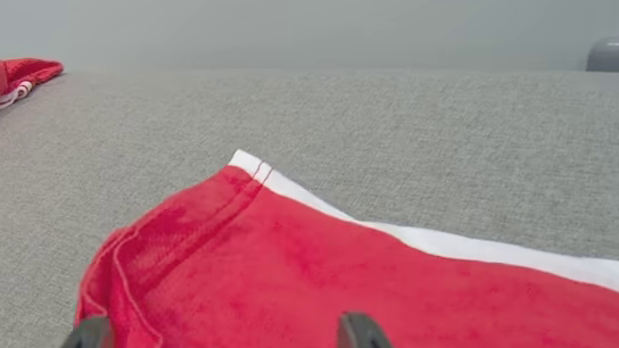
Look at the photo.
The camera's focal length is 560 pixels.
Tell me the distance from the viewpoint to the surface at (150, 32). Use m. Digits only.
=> 0.793
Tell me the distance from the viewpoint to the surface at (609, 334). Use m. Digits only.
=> 0.153
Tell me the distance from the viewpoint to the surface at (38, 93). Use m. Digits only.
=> 0.471
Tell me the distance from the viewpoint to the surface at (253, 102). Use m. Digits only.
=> 0.365
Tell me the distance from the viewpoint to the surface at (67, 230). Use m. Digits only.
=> 0.281
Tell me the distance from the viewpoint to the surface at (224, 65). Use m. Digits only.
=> 0.778
